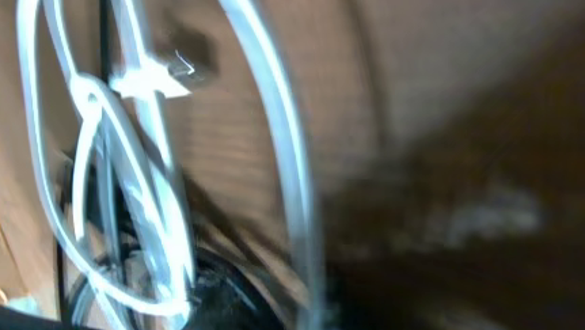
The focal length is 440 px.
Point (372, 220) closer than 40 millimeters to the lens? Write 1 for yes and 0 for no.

0

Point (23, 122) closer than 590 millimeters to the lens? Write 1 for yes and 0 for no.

1

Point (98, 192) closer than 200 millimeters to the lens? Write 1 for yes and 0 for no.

1

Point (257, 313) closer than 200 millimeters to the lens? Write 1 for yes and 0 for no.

1

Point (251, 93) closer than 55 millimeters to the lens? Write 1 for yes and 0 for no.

0

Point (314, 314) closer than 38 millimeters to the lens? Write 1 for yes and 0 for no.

0

